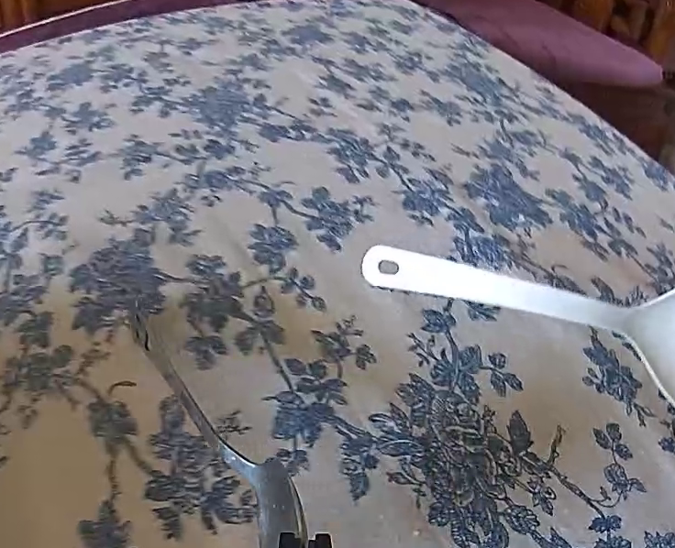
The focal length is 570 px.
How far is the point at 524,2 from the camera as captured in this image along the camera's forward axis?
48.00 inches

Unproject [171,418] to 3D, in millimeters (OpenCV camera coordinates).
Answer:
(-64, 54, 206)

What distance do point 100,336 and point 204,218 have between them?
93 millimetres

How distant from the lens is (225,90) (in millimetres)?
429

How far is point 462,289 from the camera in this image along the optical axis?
0.20 metres

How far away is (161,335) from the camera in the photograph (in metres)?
0.24

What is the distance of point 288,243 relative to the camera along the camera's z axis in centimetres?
28.9

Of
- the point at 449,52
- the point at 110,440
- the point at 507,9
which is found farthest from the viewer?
the point at 507,9

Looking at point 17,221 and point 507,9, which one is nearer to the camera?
point 17,221

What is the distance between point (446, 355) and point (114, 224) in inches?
7.40

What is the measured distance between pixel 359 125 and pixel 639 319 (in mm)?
251

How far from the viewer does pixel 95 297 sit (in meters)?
0.25

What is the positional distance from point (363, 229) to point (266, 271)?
0.200 ft

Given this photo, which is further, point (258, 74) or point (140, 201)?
point (258, 74)

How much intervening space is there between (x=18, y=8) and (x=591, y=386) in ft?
4.15

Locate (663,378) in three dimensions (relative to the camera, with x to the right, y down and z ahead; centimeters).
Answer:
(12.9, 3.4, 19.4)

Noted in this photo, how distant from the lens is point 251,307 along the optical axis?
25.2 cm

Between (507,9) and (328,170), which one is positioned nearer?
(328,170)

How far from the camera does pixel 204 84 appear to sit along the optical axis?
43.7 centimetres

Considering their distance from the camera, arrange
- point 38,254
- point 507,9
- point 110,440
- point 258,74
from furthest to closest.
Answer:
1. point 507,9
2. point 258,74
3. point 38,254
4. point 110,440

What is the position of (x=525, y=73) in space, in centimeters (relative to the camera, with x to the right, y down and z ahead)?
(18.8, -21.2, 53.1)

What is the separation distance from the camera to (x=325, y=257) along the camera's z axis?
0.926 ft
